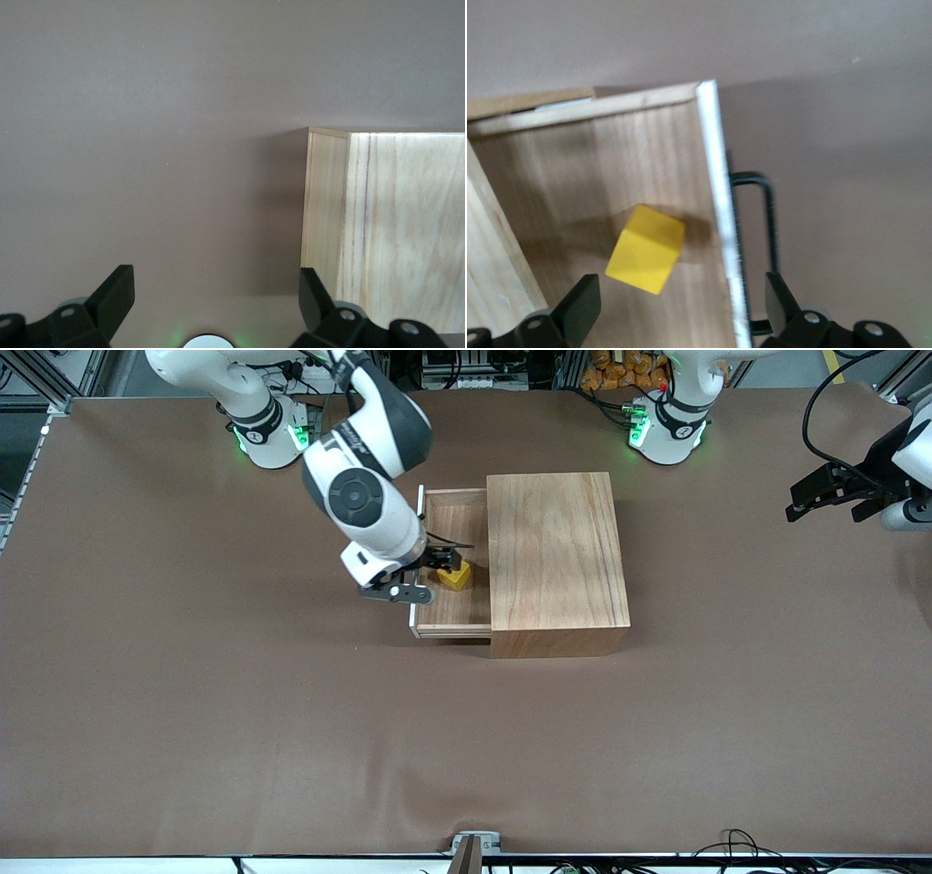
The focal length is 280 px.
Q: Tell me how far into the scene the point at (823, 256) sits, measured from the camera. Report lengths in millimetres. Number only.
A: 400
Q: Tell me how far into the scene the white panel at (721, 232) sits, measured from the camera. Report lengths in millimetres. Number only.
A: 184
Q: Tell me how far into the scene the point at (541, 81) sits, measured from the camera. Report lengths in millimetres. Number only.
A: 351
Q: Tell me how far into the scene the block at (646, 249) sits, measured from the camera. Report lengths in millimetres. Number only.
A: 194
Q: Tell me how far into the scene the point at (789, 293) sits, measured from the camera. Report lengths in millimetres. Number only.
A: 124
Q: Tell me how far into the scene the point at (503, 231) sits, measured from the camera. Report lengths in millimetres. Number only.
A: 181
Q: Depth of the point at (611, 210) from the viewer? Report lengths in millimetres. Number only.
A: 236
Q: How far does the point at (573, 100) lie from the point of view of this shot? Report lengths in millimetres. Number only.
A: 317
